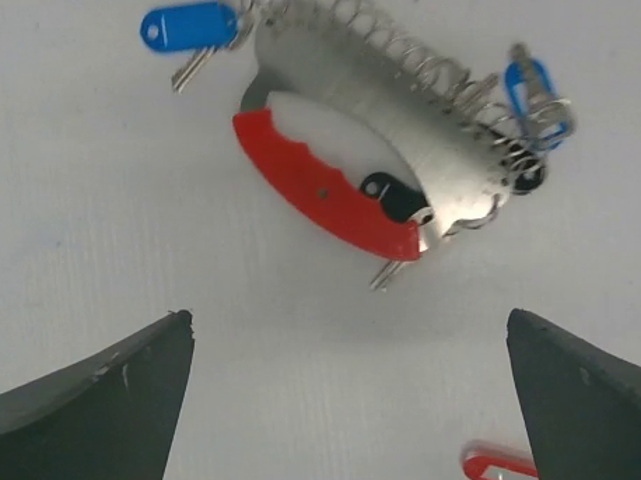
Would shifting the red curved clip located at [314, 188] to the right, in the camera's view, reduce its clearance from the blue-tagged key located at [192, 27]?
no
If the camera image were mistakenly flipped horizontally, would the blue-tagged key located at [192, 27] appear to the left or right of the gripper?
right
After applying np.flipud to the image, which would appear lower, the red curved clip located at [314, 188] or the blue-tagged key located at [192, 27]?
the blue-tagged key
